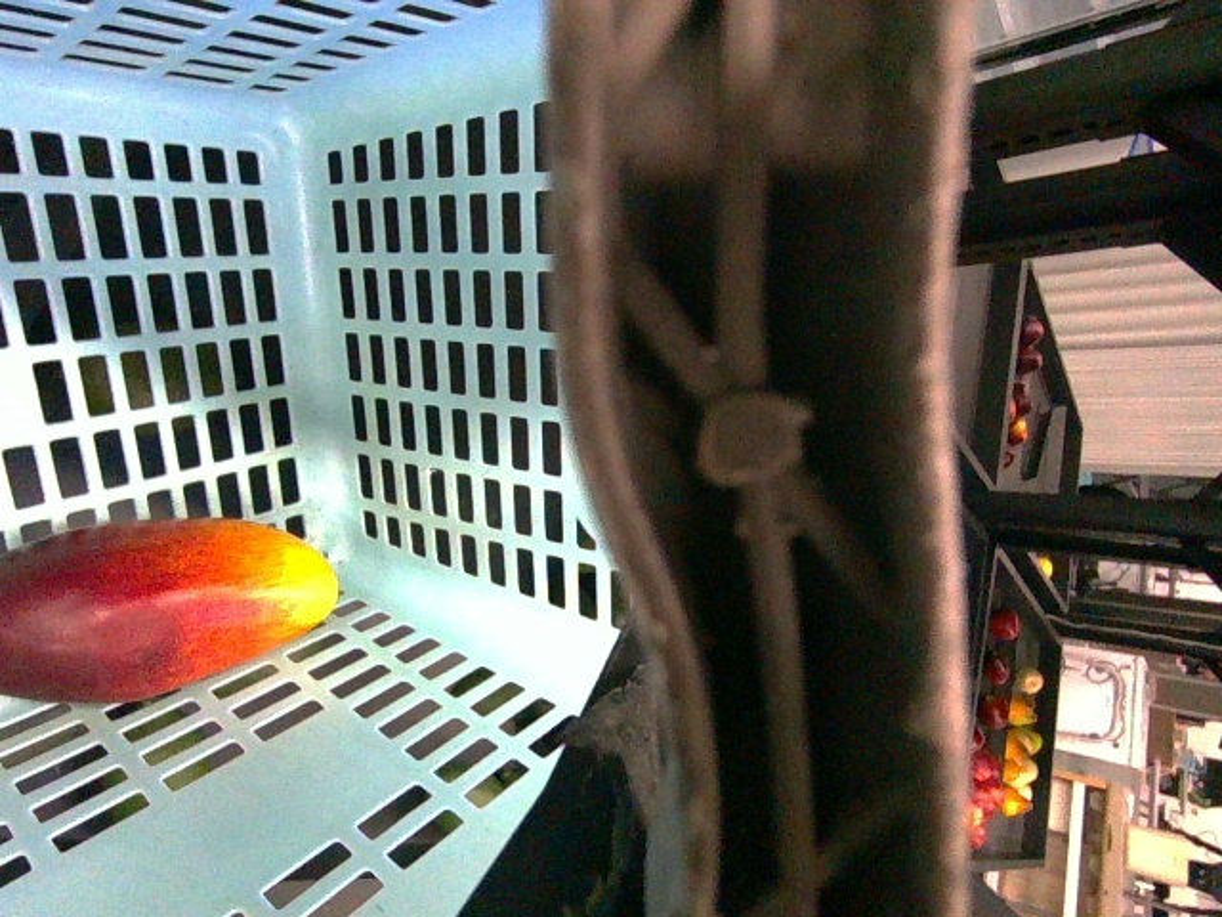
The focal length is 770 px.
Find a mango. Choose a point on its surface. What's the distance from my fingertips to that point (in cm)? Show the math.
Where the fingertips would meet: pixel (677, 629), depth ≈ 10.2 cm
Mango: pixel (153, 608), depth ≈ 24.1 cm
Forward = object depth - fingertip depth = 24.1 - 10.2 = 13.9 cm
Right of the fingertips ≈ -15.5 cm
Down from the fingertips ≈ 2.3 cm
Straight-line distance = sqrt(forward^2 + right^2 + down^2) = sqrt(13.9^2 + (-15.5)^2 + 2.3^2) = 20.9 cm
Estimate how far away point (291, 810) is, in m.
0.232
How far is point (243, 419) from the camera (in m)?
0.305
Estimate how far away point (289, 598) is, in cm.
27.5
